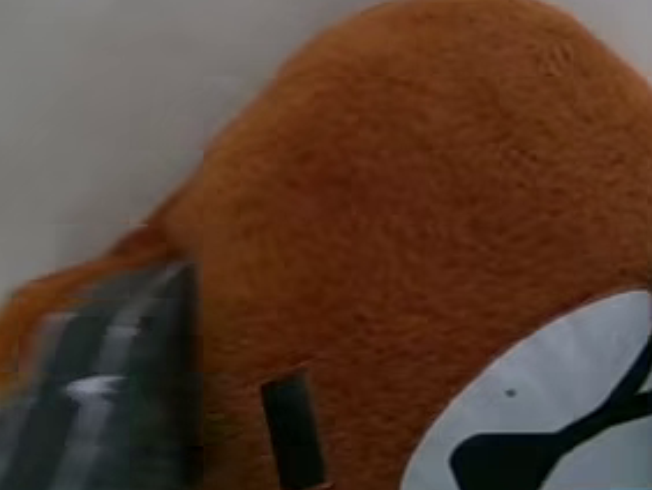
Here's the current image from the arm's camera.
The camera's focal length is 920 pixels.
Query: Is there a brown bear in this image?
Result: yes
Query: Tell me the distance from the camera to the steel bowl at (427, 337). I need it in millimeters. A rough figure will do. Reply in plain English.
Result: The camera can't see the steel bowl from here.
